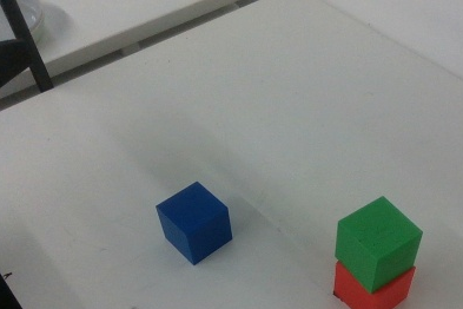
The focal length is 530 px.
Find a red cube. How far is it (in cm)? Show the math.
Pixel: (375, 304)
Edges: (333, 292), (405, 296)
Size in pixels = √((405 − 333)² + (296 − 292)²) = 72 px
Physical size ≈ 6.5 cm
Depth = focal length × physical size ÷ size in pixels = 530 × 6.5 ÷ 72 = 47.8 cm
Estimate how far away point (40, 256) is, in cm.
53.4
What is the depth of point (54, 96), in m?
0.703
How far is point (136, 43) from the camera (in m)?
0.834
